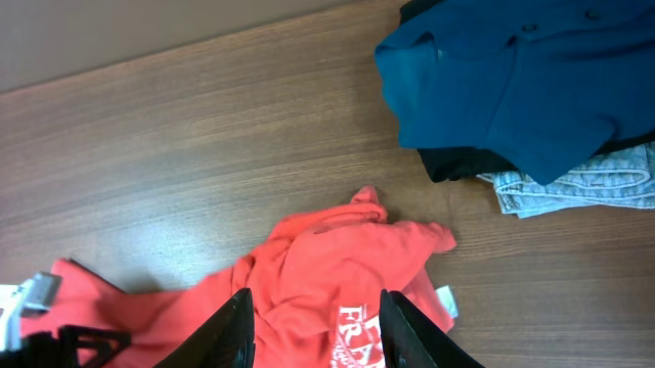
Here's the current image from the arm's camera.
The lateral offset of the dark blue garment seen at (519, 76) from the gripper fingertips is eighteen centimetres to the right.
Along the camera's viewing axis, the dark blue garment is thirty-one centimetres out.
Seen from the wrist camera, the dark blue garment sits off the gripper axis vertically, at three centimetres up.
